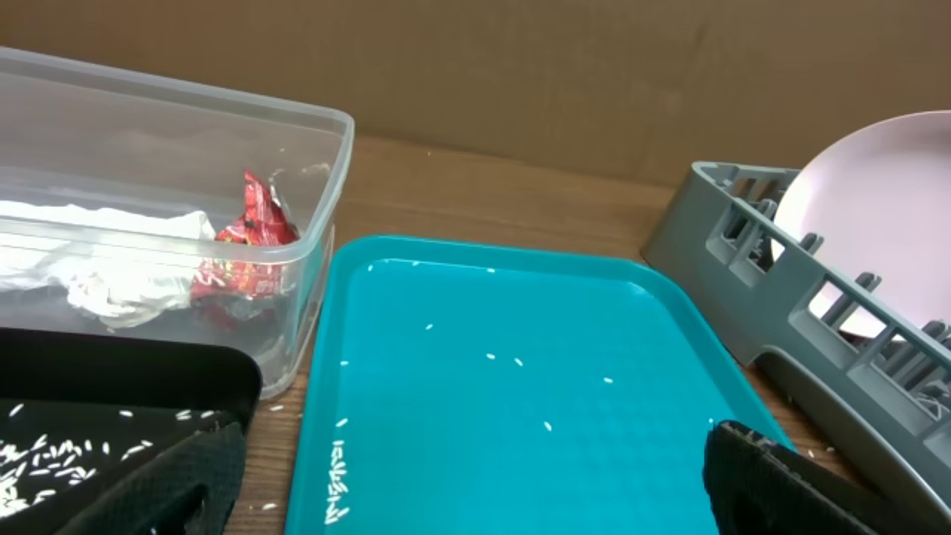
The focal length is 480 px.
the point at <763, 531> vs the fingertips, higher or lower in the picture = lower
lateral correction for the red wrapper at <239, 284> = left
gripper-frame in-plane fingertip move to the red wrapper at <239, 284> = left: 0.112m, down: 0.034m
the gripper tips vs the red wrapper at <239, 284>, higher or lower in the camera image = lower
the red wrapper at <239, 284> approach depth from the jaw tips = 0.130m
